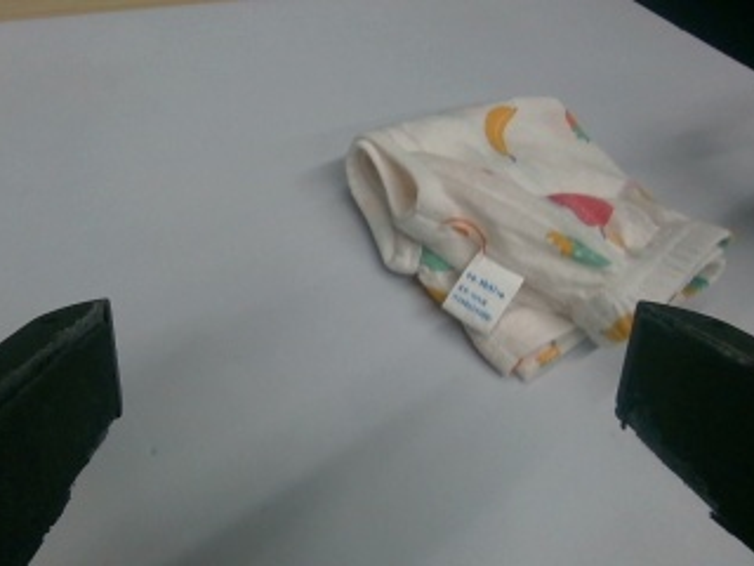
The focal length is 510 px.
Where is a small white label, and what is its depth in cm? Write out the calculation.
Pixel: (484, 291)
Edge pixels: (464, 321), (500, 266)
Span in the image = sqrt((500 - 464)^2 + (321 - 266)^2) = 66 px
True span ≈ 2.6 cm
Depth = focal length * true span / span in the image = 510 * 2.6 / 66 = 20.1 cm
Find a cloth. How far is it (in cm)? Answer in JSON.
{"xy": [531, 229], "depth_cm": 19.6}
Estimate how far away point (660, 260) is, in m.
0.211
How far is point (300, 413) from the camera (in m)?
0.166
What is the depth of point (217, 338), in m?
0.179
